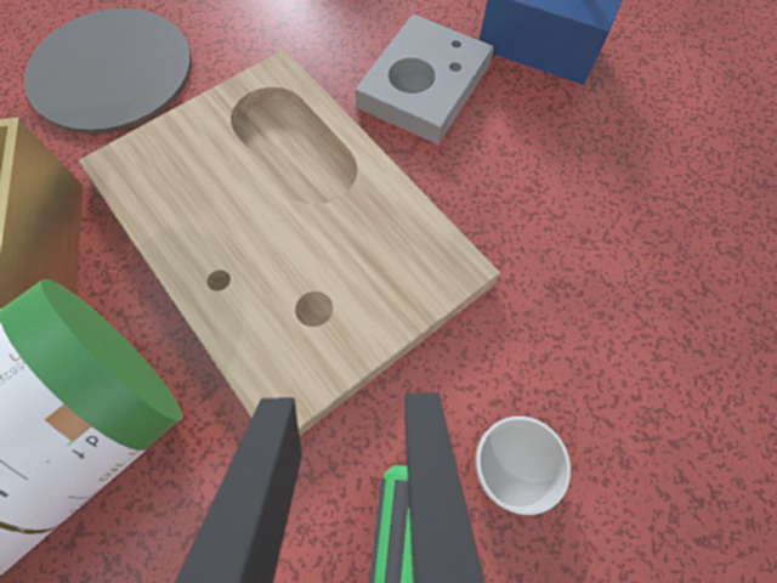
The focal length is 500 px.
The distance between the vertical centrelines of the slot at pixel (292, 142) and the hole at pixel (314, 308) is 9.0cm.
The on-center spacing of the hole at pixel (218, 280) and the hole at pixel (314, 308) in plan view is 4.5cm.
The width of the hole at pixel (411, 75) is 2.5cm.
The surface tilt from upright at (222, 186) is 90 deg.
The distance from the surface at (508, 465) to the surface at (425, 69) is 20.8cm.
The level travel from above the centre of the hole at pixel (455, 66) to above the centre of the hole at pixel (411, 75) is 2.4cm.
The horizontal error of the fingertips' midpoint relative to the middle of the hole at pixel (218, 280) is 10.0cm.
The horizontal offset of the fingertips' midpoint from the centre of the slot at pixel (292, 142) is 15.6cm.
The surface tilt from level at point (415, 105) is 0 deg.
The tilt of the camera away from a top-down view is 23 deg.
